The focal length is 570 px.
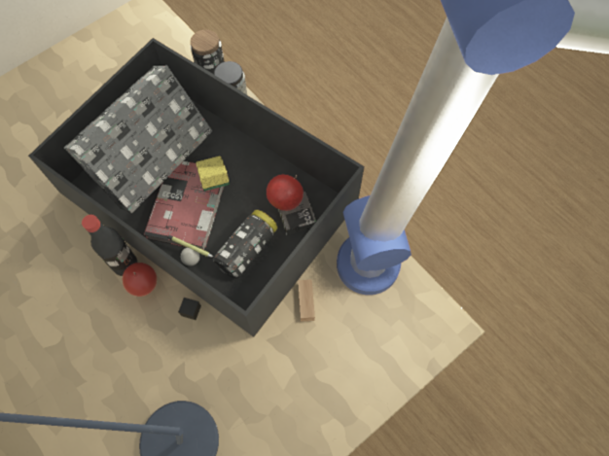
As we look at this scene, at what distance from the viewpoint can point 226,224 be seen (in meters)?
1.340

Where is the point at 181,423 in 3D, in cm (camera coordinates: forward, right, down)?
(114.5, -24.7, 39.2)

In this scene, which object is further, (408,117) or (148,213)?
(148,213)

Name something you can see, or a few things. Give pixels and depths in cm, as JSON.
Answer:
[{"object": "book", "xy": [184, 208], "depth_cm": 132.6}, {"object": "ball", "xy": [190, 257], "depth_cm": 126.4}]

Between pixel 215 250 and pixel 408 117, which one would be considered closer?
pixel 408 117

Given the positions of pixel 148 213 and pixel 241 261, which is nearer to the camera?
pixel 241 261

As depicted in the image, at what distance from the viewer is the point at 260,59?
8.638ft

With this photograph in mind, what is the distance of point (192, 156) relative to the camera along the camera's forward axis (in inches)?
55.72

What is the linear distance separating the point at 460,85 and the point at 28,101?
4.035 feet

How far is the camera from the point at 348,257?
50.01 inches

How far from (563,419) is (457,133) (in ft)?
5.286

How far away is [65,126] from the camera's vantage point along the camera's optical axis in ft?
4.141

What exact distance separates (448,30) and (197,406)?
2.847 feet

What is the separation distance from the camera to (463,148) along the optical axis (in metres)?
2.434

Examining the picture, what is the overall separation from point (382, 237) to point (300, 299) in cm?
27.6

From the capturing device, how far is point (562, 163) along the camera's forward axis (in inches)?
94.53

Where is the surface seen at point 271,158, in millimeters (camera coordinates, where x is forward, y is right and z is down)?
(1410, -80, -169)

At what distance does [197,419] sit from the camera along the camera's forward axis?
3.767ft
